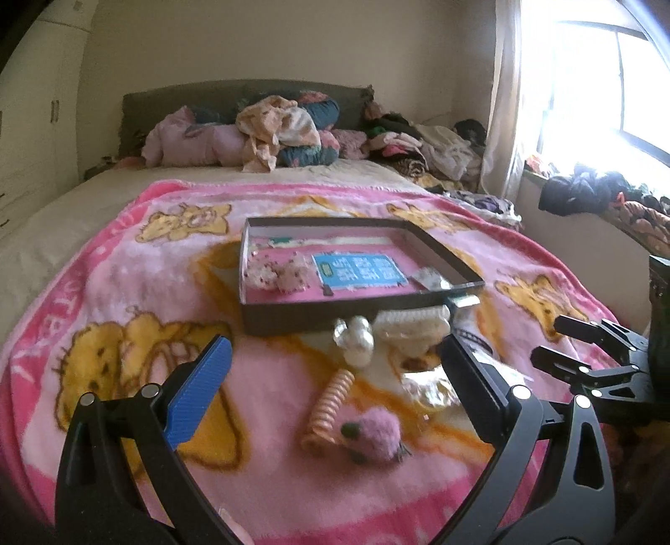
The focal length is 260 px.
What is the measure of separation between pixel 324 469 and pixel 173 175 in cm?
122.7

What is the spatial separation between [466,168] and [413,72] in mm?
1199

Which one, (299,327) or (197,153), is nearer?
(299,327)

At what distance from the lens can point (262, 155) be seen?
1.035 meters

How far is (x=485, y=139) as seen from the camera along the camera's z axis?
170.9 centimetres

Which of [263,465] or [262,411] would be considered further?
[262,411]

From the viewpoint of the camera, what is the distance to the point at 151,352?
0.184m

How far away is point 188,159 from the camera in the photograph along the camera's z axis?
1098 millimetres

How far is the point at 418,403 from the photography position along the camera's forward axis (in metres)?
0.173

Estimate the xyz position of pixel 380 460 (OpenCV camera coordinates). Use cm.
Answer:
(3.1, 12.9, 13.4)

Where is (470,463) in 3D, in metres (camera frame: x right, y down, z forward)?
(0.105, 0.152, 0.134)

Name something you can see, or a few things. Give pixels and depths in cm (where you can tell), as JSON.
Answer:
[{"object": "pink pom-pom", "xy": [377, 431], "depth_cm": 13.9}, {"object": "coiled peach hair tie", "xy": [331, 402]}]

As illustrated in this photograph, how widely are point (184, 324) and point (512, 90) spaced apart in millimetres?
2195

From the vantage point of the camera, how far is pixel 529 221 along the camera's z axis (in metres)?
1.458

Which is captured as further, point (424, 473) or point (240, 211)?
point (240, 211)

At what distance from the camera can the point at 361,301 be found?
245mm

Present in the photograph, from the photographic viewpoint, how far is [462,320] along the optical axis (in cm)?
27.9

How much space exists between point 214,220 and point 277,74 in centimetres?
197.7
